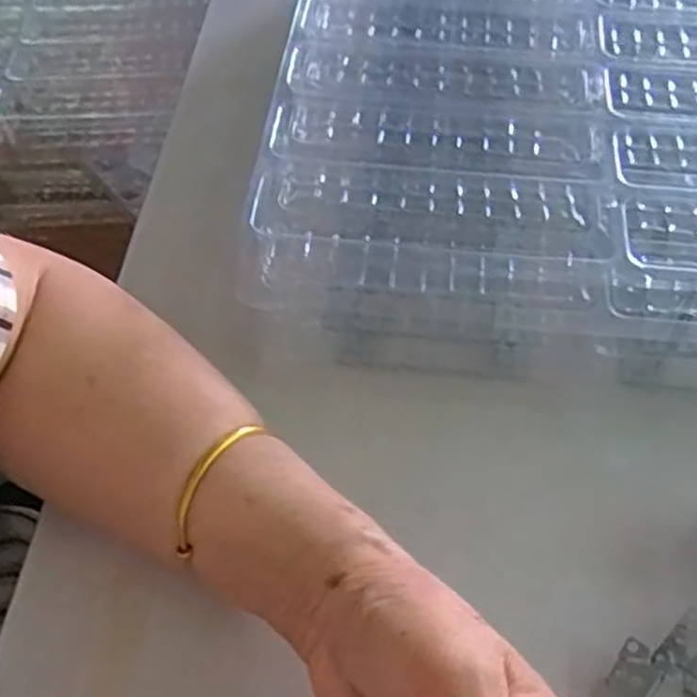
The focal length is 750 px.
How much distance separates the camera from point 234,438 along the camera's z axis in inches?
12.32

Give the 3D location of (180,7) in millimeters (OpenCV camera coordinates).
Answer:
(-157, -322, 783)

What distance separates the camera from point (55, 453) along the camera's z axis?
13.09 inches

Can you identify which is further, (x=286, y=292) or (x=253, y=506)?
(x=286, y=292)

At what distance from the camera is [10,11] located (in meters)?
0.771

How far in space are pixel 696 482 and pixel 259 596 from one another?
0.734ft

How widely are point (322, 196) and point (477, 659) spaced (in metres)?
0.258

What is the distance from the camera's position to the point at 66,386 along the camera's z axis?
334 mm

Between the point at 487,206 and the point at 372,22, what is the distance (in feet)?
0.594

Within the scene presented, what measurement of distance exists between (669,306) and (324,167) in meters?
0.192

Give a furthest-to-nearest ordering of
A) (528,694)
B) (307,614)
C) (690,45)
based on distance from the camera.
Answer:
(690,45) > (307,614) > (528,694)

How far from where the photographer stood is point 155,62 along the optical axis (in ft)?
2.347

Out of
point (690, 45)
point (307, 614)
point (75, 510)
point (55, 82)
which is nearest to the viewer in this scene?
point (307, 614)

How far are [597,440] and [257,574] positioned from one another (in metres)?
0.193

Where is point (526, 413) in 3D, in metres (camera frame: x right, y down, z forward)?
(0.095, 0.036, 0.389)

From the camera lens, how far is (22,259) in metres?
0.361

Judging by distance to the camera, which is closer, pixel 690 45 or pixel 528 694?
pixel 528 694

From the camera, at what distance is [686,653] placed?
0.294 meters

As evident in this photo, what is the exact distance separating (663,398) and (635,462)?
38 millimetres

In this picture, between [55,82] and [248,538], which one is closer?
[248,538]

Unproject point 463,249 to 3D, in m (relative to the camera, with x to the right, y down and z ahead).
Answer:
(0.058, -0.047, 0.372)

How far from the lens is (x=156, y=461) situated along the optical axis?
309mm

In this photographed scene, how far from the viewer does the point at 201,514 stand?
30.3 cm
